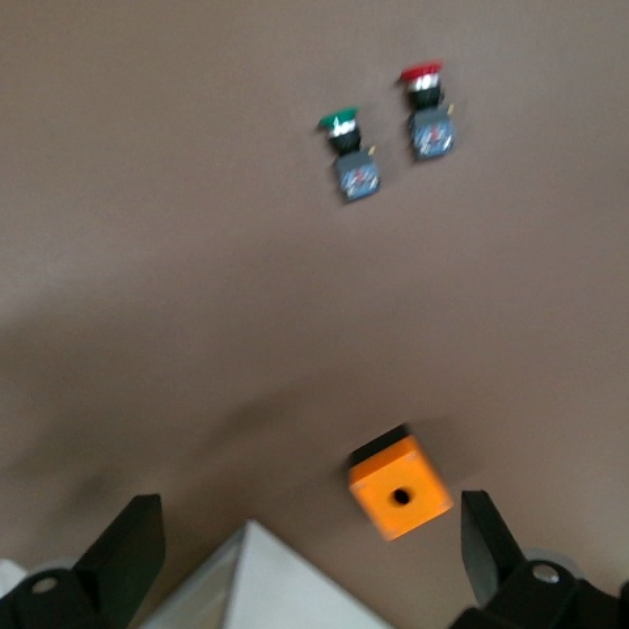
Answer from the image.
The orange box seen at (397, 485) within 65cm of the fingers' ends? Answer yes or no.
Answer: yes
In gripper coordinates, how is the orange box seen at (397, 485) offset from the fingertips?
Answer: right: 6.5cm; down: 14.8cm; forward: 32.6cm
